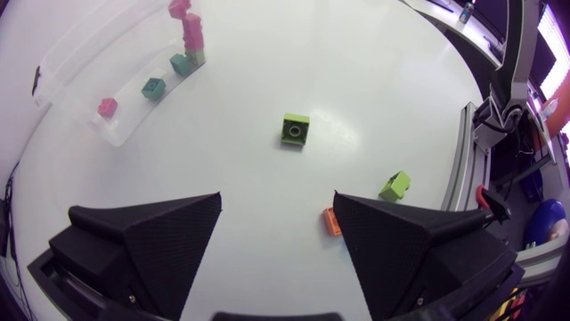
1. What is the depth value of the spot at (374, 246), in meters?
0.059 meters
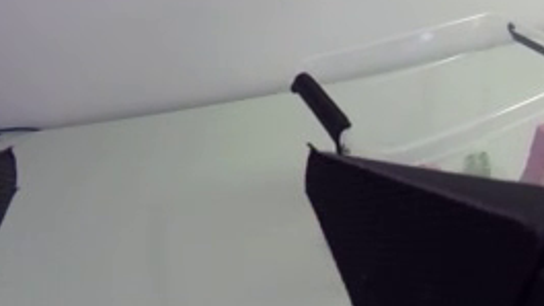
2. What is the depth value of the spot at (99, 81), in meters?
0.744 meters
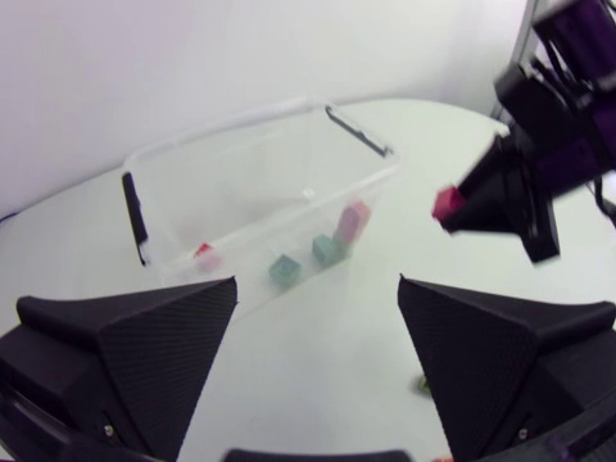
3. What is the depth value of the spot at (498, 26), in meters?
0.754 meters
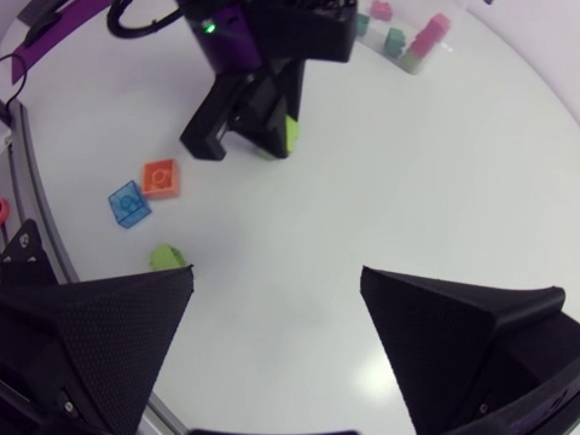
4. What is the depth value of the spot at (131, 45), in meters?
0.316 meters
